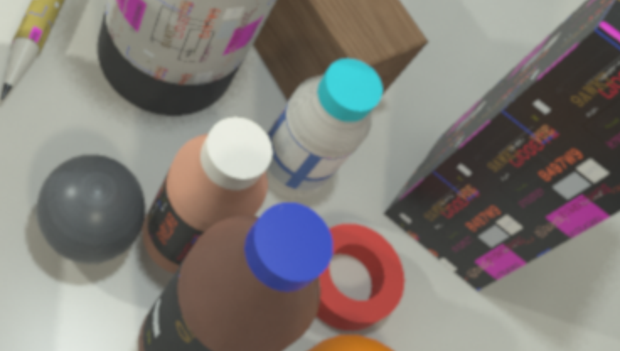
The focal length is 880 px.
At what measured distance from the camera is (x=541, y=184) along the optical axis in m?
0.446

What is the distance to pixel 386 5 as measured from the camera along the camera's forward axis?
501mm

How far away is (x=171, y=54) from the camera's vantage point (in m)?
0.458

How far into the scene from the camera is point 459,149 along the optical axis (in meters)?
0.461

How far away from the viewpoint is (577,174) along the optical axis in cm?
42.8
